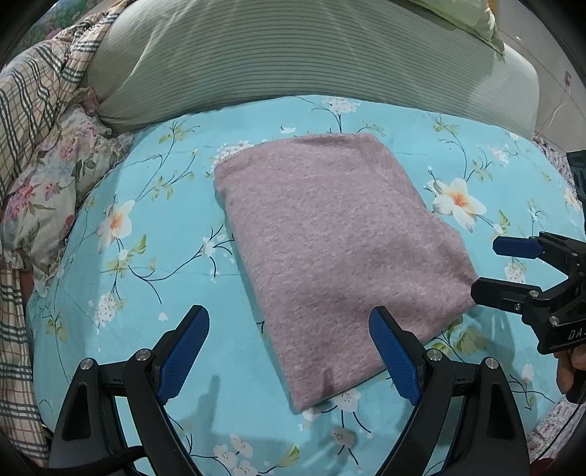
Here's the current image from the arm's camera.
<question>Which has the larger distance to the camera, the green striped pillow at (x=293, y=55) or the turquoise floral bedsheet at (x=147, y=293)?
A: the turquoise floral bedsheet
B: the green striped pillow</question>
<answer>B: the green striped pillow</answer>
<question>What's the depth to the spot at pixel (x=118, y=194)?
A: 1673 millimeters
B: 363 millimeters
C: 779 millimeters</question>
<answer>B: 363 millimeters</answer>
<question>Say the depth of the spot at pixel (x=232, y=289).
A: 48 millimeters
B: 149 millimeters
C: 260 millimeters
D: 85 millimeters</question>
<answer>C: 260 millimeters</answer>
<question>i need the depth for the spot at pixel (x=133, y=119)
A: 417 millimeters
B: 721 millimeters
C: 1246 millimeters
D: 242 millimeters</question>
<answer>A: 417 millimeters</answer>
